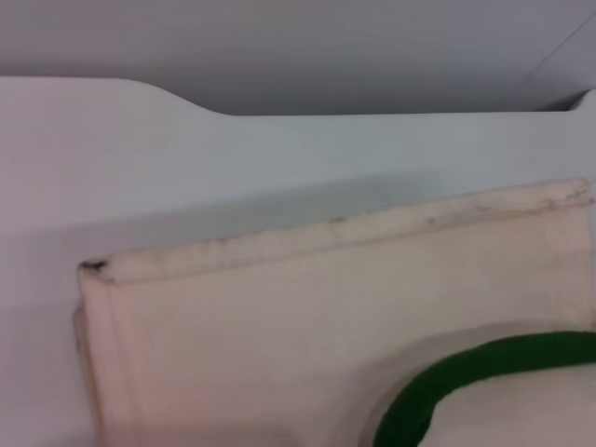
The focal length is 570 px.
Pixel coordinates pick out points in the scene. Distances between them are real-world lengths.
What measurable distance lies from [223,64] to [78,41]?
7.6 cm

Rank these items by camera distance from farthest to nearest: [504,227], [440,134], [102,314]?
1. [440,134]
2. [504,227]
3. [102,314]

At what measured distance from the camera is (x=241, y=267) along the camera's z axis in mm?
226

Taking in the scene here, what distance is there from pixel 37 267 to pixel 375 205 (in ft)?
0.609

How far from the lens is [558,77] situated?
0.452 meters

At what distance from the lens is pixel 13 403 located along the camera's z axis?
0.734ft

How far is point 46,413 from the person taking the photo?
0.742ft

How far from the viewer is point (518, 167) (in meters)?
0.402

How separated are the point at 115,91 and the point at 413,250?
0.174 meters

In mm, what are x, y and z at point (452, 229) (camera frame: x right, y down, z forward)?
(72, 2, 256)

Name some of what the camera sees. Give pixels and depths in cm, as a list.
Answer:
- handle (465, 372): 25.2 cm

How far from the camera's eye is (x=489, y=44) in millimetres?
376

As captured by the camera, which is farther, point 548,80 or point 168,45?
point 548,80

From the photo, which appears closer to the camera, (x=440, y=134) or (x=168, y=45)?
(x=168, y=45)

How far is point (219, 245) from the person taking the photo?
0.221 meters

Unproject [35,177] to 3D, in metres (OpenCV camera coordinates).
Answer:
(-0.119, -0.023, 0.267)

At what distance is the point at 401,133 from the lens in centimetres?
36.9

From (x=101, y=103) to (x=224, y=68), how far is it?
6.8cm
